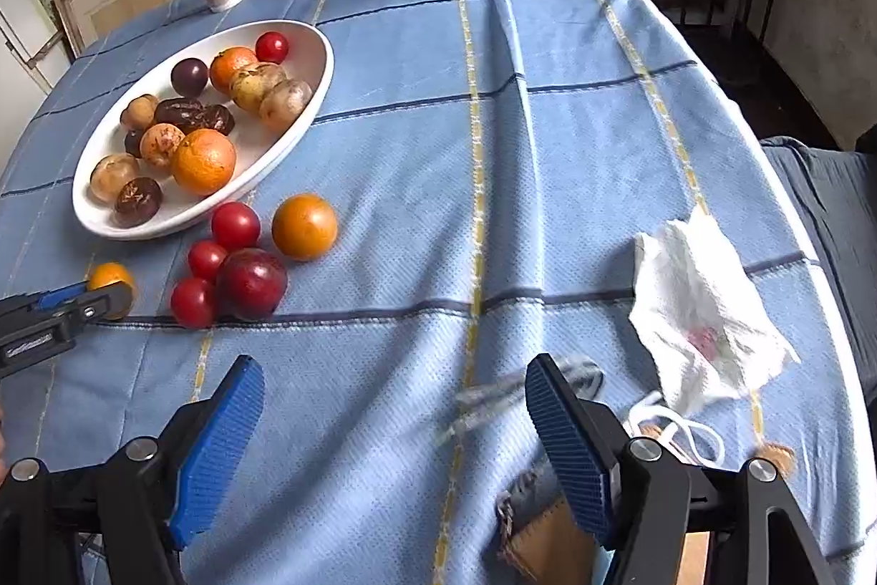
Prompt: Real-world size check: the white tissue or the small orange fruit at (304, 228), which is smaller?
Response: small orange fruit

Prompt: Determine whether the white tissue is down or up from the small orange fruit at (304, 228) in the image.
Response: down

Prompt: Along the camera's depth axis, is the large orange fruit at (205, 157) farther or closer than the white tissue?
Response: farther

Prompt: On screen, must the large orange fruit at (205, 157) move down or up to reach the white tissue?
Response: down

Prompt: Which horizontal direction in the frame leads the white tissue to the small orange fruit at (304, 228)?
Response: left

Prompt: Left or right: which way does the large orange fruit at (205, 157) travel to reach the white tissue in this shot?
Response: right

